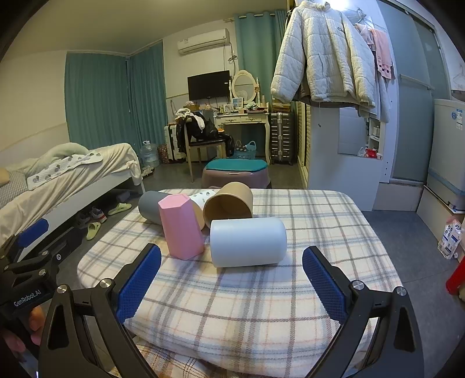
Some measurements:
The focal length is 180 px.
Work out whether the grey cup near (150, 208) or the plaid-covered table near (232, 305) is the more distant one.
grey cup
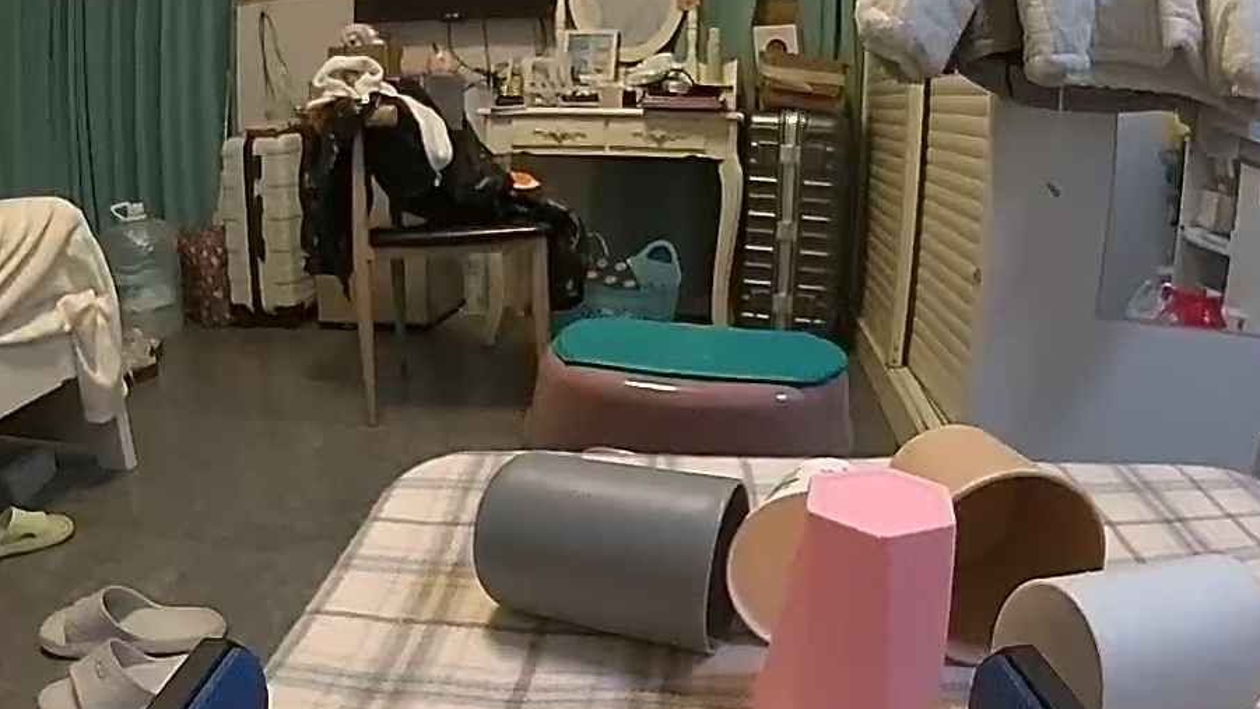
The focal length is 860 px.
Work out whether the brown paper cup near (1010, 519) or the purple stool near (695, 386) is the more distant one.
purple stool
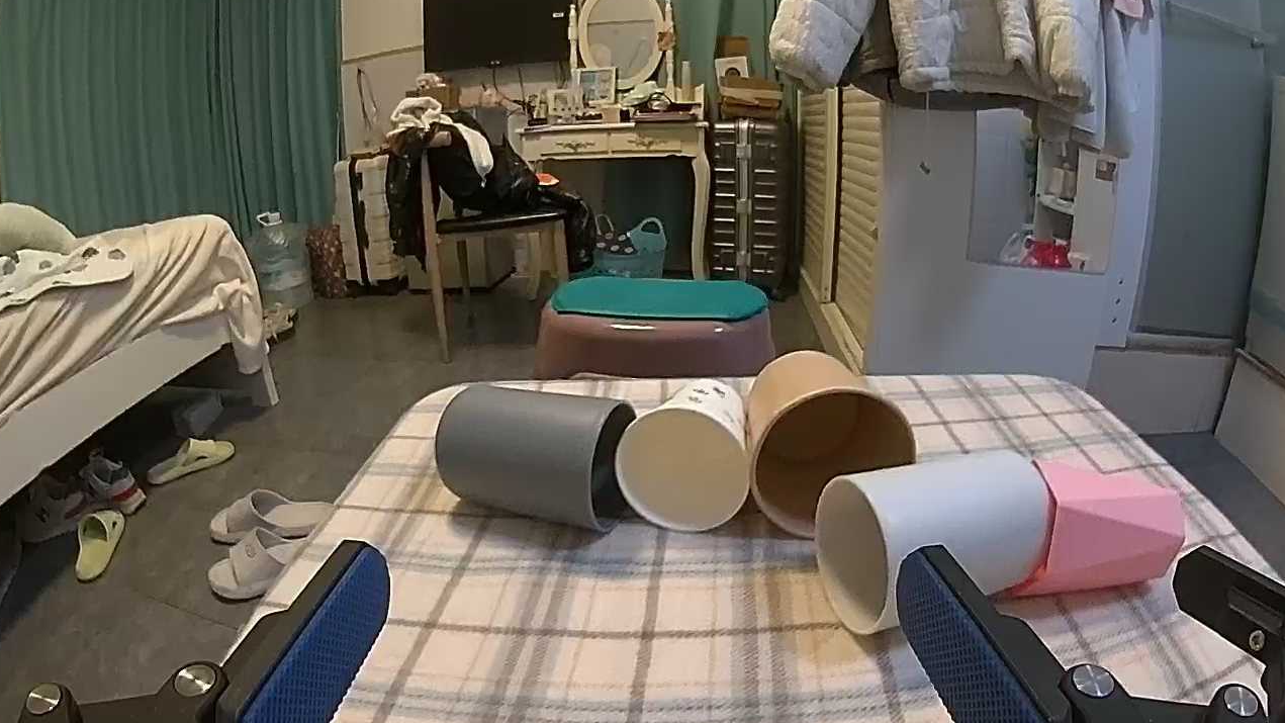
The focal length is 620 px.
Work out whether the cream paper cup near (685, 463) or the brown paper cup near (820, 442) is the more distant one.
brown paper cup
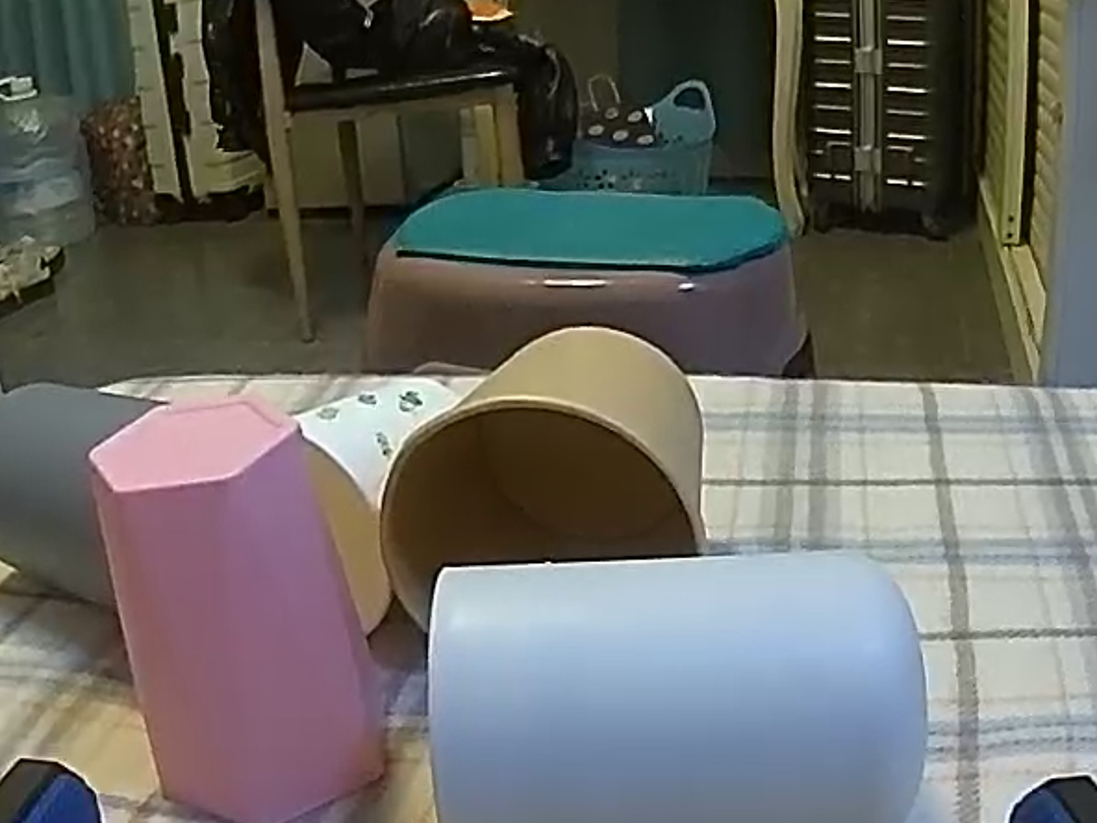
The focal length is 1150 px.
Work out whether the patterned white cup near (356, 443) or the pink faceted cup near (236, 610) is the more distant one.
patterned white cup
